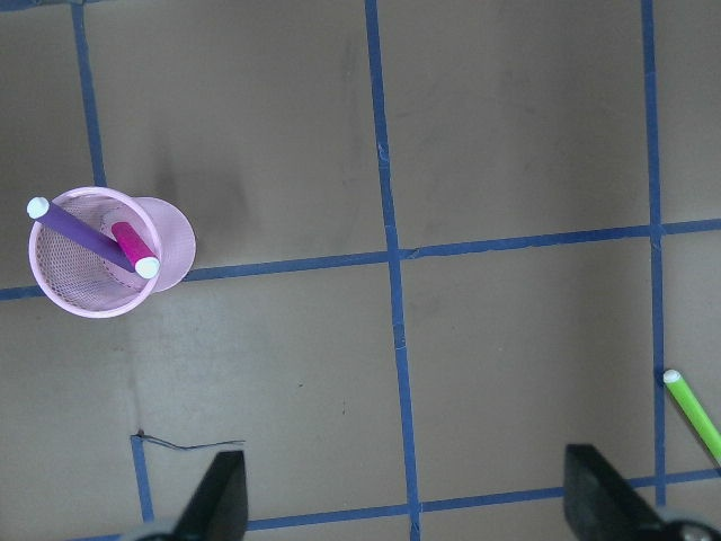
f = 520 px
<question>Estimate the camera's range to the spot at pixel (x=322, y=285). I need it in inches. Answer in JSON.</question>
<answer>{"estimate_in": 18.4}</answer>
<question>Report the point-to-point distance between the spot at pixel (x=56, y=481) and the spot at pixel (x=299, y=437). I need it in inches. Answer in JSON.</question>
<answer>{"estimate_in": 8.9}</answer>
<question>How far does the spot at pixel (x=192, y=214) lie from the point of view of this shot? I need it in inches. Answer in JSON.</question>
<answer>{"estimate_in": 17.9}</answer>
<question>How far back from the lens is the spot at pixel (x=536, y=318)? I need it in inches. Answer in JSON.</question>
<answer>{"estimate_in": 18.8}</answer>
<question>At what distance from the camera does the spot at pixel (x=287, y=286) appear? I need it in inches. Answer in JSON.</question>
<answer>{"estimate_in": 18.3}</answer>
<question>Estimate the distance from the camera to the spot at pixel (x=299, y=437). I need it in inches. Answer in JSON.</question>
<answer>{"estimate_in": 19.0}</answer>
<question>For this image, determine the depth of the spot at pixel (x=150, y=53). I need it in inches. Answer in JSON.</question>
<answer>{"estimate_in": 17.3}</answer>
